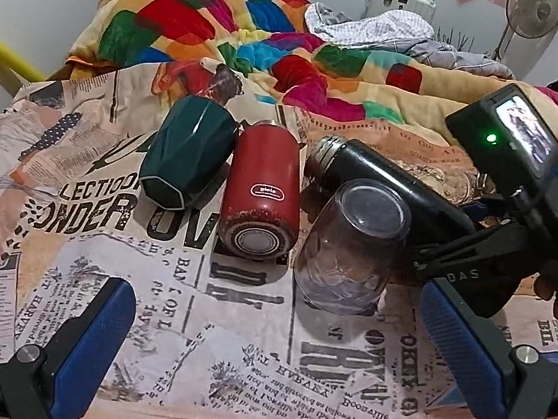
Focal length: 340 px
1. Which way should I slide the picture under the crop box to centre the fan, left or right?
Left.
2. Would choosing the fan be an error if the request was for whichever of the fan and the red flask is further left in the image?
Yes.
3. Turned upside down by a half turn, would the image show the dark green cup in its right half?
Yes.
